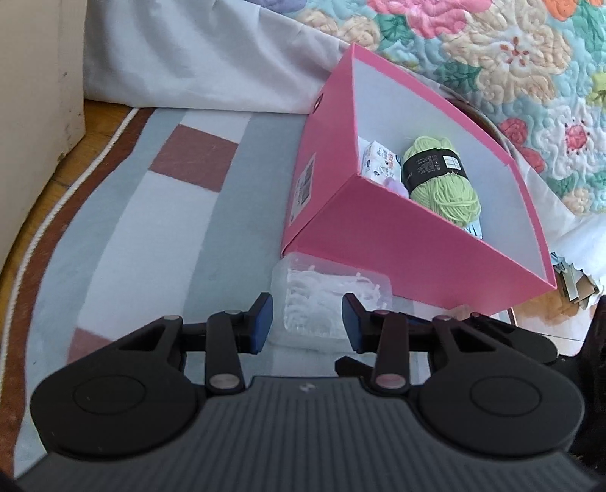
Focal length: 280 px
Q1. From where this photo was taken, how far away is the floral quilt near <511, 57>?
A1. 8.6 inches

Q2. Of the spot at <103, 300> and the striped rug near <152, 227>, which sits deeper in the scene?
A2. the striped rug near <152, 227>

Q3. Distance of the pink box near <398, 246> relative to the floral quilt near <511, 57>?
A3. 11.4 inches

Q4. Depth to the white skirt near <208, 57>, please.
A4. 9.0 inches

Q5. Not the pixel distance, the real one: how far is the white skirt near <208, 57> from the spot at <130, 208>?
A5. 6.5 inches

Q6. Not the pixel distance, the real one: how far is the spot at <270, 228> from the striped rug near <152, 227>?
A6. 3.7 inches

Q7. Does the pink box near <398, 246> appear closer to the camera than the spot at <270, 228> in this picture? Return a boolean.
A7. true

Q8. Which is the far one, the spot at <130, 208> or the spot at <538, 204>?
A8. the spot at <538, 204>

